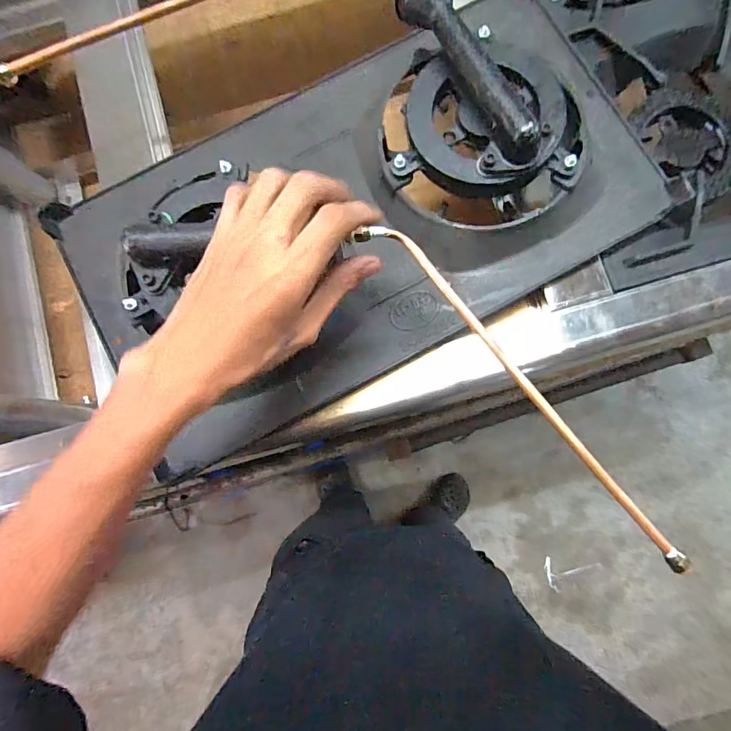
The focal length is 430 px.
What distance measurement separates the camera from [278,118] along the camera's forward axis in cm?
44.1

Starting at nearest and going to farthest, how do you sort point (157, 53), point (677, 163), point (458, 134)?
1. point (458, 134)
2. point (677, 163)
3. point (157, 53)

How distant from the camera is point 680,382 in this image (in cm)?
138.8

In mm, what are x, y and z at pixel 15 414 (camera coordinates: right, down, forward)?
(-419, 60, 546)

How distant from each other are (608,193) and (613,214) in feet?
0.073

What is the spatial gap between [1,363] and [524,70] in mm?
670

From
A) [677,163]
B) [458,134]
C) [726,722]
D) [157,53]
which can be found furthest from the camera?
[726,722]

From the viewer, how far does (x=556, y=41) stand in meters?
0.426

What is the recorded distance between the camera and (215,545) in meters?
1.342

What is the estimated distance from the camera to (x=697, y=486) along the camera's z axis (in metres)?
1.277

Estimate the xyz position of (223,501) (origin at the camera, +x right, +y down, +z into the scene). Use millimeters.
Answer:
(-437, 426, 1357)

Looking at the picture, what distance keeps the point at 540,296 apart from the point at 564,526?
115.5 centimetres

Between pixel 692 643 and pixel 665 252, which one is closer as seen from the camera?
pixel 665 252

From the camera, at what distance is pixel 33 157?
0.734m

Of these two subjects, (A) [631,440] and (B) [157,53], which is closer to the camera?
(B) [157,53]

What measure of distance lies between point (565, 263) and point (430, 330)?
0.141 meters

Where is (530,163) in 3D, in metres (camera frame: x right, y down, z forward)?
(0.136, -0.164, 0.350)

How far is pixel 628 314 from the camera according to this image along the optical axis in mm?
395

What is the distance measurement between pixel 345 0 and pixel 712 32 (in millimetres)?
668

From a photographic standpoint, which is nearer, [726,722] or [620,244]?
[620,244]

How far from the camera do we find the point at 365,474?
1401mm

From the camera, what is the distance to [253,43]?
2.736 ft

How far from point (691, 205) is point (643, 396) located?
1135 mm
